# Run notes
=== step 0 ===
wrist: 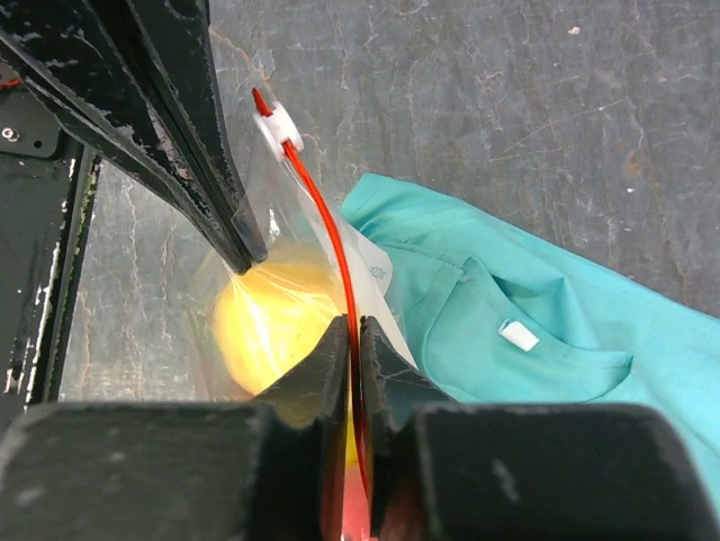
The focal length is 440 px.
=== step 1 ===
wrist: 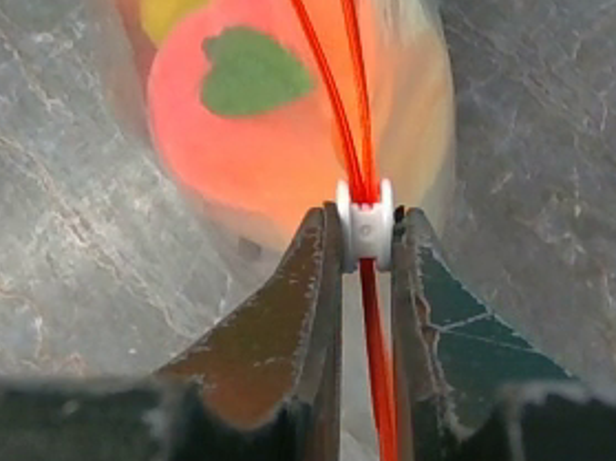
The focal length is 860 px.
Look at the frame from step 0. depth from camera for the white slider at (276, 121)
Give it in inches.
4.8 in
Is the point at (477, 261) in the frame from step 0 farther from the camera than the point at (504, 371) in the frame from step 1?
yes
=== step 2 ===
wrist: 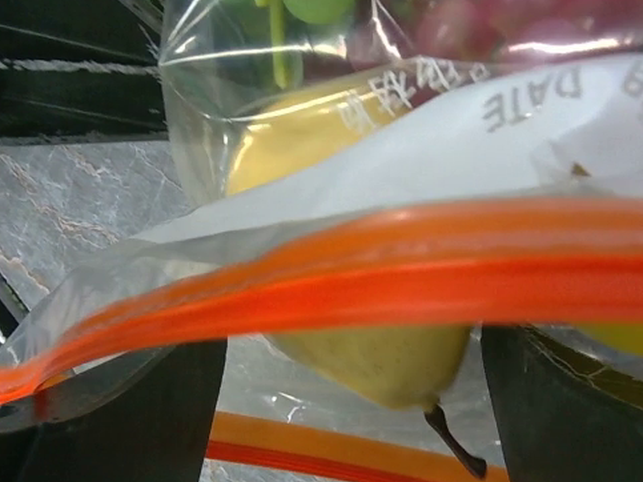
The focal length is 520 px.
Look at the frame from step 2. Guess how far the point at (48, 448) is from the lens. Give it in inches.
2.6 in
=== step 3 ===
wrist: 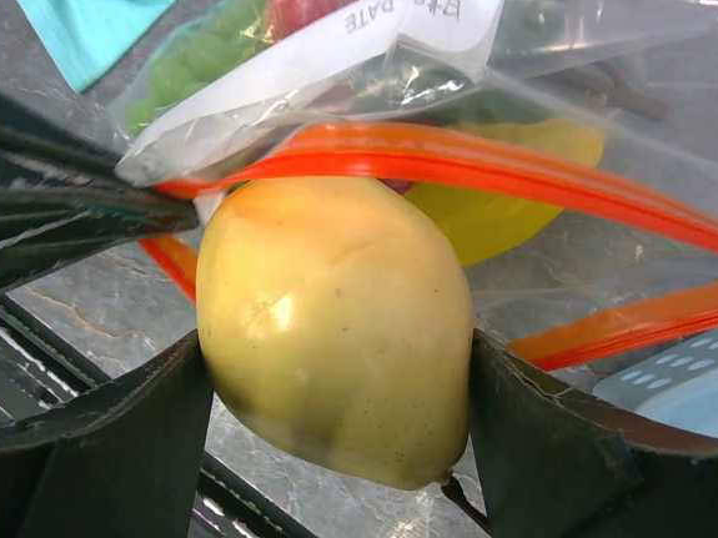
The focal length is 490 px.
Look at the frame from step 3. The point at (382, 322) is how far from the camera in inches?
4.0 in
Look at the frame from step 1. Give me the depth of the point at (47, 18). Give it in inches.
15.9 in
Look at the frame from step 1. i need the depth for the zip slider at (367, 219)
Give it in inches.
5.5 in
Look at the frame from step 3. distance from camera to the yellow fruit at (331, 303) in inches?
4.0 in
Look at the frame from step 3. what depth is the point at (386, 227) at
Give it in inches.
4.3 in
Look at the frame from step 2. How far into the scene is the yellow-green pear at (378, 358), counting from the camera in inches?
5.0 in
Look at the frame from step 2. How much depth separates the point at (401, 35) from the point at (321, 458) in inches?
2.8 in
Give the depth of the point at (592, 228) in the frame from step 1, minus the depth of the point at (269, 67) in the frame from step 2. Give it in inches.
9.0 in
